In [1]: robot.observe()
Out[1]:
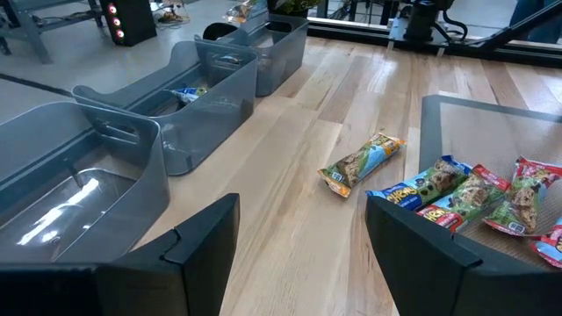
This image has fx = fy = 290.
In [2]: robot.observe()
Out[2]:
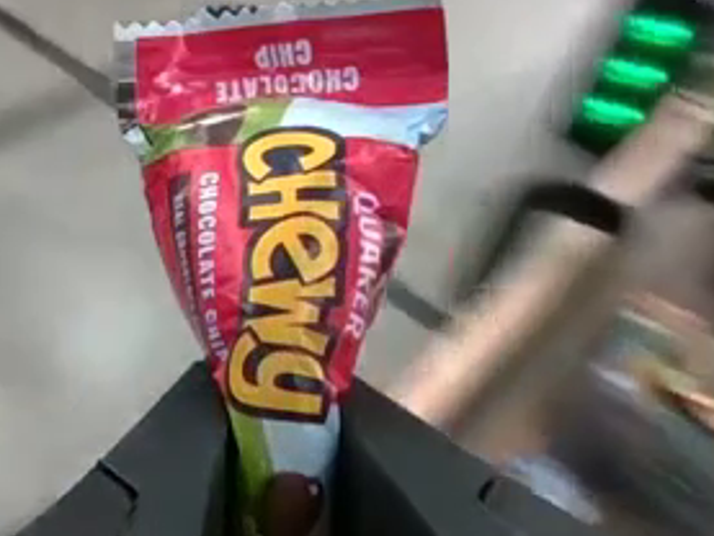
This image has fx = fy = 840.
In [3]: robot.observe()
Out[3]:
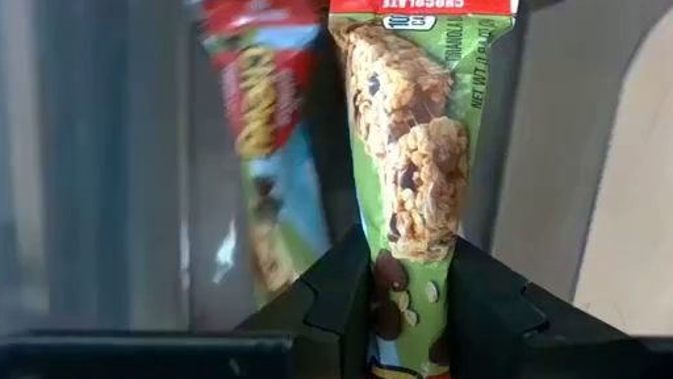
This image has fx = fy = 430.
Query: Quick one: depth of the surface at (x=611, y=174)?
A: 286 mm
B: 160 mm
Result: B
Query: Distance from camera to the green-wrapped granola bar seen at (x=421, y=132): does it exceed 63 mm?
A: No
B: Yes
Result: B
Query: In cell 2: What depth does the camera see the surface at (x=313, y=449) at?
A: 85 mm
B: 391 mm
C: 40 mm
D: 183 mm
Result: A
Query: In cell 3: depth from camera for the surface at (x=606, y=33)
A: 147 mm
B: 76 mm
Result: A
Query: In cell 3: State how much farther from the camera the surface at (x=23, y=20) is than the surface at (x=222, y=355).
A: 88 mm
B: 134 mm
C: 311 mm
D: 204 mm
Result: B
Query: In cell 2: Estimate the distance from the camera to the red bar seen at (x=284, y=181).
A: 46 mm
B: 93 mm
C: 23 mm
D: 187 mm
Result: B
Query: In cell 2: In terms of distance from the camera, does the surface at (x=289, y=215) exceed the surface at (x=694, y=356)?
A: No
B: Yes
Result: A
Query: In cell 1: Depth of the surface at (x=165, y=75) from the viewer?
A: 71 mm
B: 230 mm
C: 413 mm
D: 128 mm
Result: C
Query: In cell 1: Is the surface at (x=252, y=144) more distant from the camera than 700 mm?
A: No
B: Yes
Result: A
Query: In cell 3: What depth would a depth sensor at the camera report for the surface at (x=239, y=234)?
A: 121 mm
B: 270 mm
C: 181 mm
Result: C
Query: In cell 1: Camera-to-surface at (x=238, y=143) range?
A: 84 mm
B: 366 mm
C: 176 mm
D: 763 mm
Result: B
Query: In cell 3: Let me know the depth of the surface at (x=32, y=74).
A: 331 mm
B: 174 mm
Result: B
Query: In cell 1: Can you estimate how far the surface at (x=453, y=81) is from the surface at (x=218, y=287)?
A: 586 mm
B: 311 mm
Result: A
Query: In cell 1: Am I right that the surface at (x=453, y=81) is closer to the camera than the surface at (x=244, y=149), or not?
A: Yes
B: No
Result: B
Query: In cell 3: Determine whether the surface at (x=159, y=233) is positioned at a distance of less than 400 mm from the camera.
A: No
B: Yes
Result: B
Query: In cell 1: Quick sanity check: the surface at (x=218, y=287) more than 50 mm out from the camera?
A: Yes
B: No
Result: A
